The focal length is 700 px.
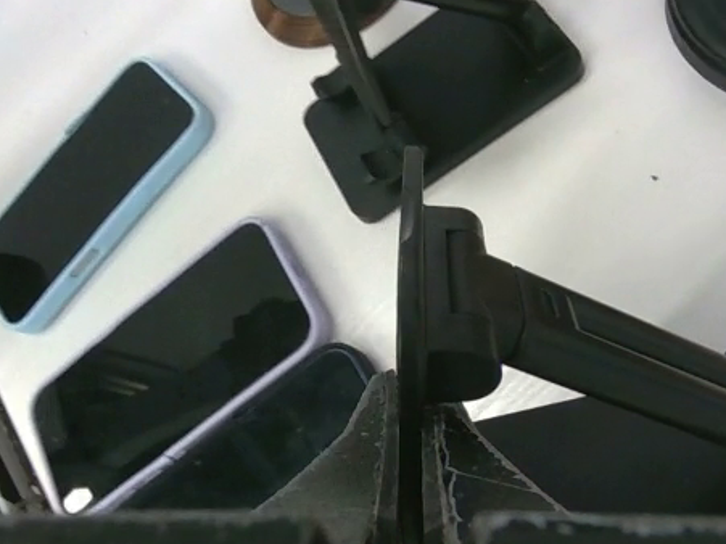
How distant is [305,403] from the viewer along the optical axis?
0.912 feet

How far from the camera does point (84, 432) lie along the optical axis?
323mm

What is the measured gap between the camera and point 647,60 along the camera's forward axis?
272 mm

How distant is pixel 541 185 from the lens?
0.274 meters

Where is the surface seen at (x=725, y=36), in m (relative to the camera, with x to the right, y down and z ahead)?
(0.133, -0.086, 0.248)

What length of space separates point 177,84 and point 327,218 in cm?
12.1

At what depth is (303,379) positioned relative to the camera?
28.1cm

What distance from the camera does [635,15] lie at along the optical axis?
0.921 ft

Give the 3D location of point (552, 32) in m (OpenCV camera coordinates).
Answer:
(0.075, -0.094, 0.274)

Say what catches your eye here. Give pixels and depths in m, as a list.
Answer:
- black folding stand (620,356): 0.134 m

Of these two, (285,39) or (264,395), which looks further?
(285,39)

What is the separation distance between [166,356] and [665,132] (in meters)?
0.229

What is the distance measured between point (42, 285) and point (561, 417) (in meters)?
0.268

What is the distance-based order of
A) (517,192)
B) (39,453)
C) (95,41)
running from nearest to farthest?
1. (517,192)
2. (39,453)
3. (95,41)

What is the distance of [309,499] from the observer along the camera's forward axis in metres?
0.080

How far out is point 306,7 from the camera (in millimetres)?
350

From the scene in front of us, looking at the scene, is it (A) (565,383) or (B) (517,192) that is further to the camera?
(B) (517,192)
